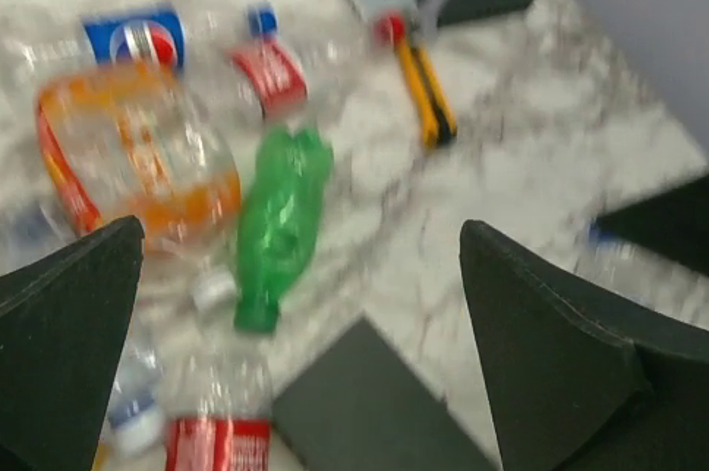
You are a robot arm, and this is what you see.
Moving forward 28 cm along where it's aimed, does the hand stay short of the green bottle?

nope

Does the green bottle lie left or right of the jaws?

left

